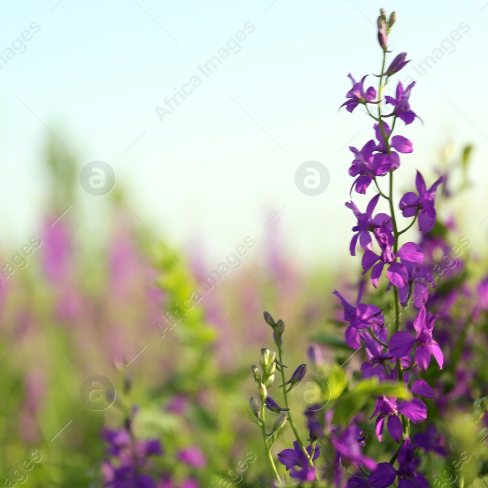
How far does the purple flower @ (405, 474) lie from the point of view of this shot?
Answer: 31.0 cm.
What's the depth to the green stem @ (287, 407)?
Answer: 31.3 cm.
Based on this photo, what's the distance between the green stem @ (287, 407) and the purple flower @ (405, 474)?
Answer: 5.6 cm.
